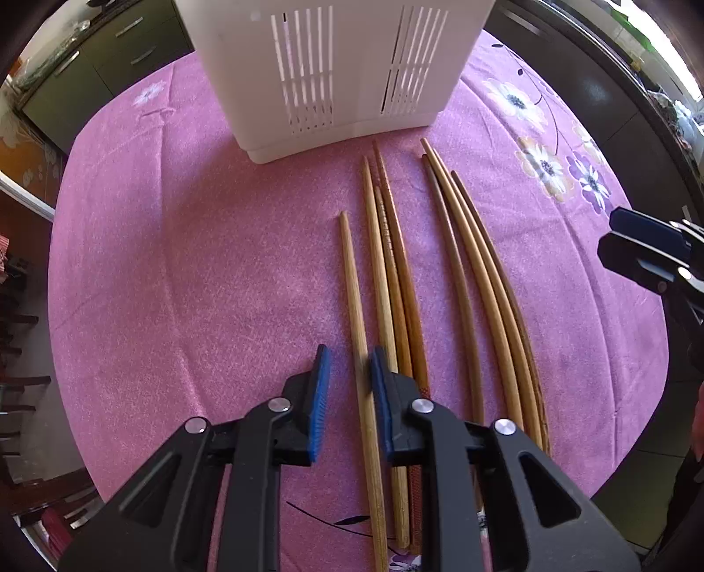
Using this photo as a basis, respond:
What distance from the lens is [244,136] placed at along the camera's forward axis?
0.390ft

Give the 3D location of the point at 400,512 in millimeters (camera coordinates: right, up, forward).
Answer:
(28, -122, 109)

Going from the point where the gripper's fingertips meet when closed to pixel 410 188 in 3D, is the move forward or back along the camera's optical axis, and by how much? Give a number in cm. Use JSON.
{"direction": "forward", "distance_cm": 1.9}

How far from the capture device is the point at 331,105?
0.118m

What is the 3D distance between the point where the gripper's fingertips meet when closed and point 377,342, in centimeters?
1.6

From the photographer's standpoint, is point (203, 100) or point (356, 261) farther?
point (203, 100)

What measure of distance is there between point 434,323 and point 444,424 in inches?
2.84

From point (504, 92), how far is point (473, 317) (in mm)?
232

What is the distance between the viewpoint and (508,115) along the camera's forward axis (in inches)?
6.79

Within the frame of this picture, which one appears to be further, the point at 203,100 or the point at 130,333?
the point at 203,100

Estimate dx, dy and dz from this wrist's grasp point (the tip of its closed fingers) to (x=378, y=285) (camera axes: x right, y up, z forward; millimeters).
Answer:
(15, 36, 4)

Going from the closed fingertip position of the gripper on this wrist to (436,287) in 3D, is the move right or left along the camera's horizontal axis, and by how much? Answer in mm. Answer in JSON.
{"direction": "right", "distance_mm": 47}

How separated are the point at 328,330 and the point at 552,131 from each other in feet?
0.915

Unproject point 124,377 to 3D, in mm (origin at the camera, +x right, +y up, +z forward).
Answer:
(-141, -55, 119)

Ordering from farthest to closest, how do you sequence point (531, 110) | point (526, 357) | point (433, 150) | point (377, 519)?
point (531, 110)
point (433, 150)
point (526, 357)
point (377, 519)

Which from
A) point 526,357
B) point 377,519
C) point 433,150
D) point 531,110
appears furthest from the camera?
point 531,110

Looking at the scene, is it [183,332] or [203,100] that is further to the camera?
[203,100]

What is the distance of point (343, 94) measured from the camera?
0.367 feet

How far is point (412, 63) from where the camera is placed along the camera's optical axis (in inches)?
3.87

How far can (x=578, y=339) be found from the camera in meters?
0.135

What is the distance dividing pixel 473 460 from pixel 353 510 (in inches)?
3.64

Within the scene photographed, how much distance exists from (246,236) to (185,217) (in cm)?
4.7

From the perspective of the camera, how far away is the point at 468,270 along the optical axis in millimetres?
141

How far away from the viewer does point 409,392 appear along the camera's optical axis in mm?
85

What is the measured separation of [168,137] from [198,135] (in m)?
0.032

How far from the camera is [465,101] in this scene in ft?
0.561

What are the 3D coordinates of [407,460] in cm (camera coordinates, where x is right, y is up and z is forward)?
(1.6, -4.9, 6.4)
